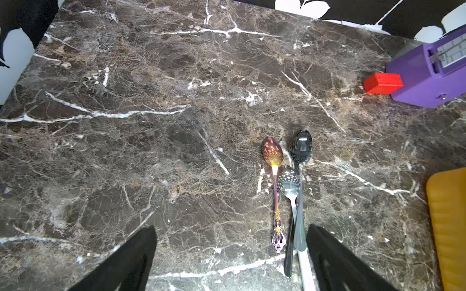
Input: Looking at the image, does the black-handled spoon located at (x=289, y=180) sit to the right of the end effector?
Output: yep
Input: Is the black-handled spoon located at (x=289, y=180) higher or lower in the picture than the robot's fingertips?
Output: higher
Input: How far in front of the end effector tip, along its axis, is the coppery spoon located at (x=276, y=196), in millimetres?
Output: 131 millimetres
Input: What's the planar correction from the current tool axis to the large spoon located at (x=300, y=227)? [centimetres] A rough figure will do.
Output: right: 11 centimetres, down: 13 centimetres
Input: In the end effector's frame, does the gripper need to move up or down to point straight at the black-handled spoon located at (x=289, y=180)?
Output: down
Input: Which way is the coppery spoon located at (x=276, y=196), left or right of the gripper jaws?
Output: right
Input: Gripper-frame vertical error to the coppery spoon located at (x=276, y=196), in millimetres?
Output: down: 101 millimetres
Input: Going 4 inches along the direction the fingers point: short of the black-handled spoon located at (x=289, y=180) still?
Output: yep
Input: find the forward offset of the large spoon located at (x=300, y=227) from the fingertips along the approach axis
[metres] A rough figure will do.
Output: 0.10 metres
